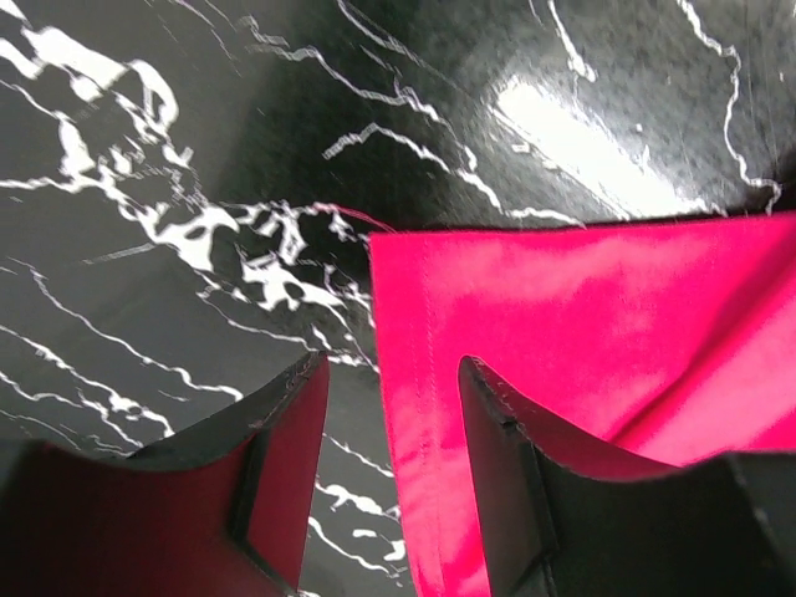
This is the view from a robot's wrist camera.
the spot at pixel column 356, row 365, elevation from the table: 0 inches.
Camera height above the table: 7 inches.
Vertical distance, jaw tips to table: 2 inches.
